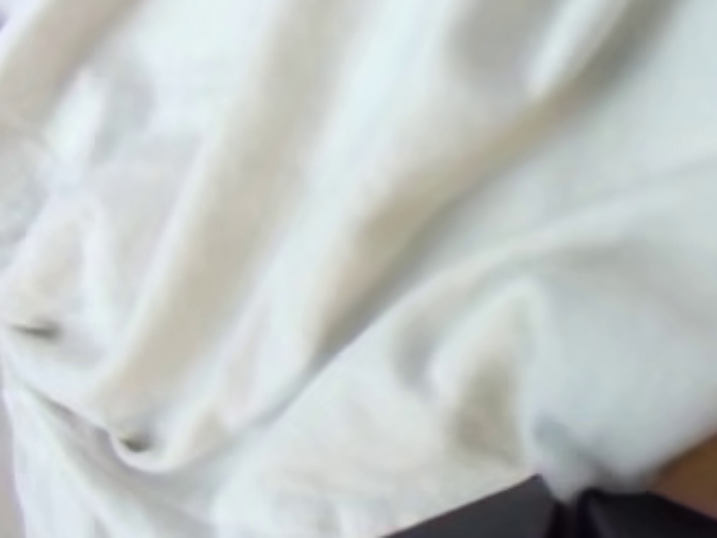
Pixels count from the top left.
Input: Tell which is farther away: pixel (700, 110) or pixel (248, 3).
Output: pixel (248, 3)
Input: Which is closer to where the photo was taken from, pixel (29, 457) or pixel (358, 433)?
Output: pixel (358, 433)
Input: How far back from the lens is pixel (57, 145)? (in centimeters) Leave out the unit.
Output: 19.0
Input: Pixel (395, 214) is how far from the camera? (in centimeters) Leave out the unit.
Output: 11.2
